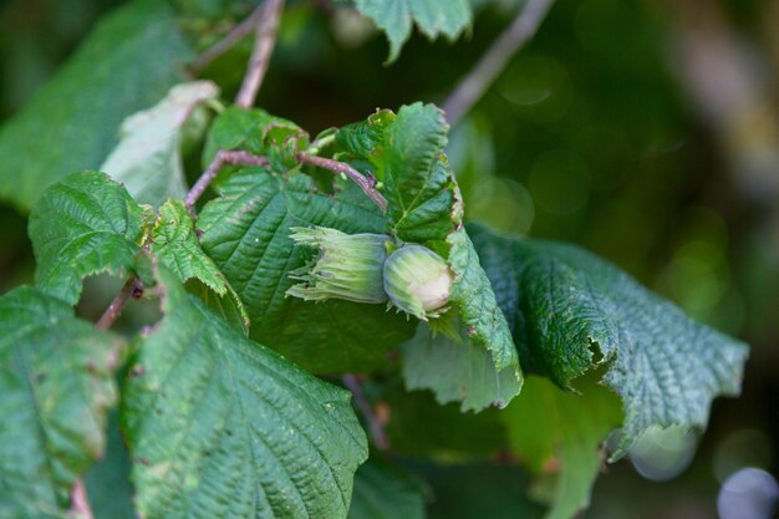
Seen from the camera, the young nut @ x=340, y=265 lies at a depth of 13.8in.
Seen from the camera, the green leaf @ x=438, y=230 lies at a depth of 13.5in.
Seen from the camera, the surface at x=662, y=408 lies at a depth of 15.4in.
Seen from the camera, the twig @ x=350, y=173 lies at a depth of 14.5in.
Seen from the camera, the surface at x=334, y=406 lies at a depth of 13.8in.
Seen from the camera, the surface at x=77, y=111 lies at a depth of 21.1in.
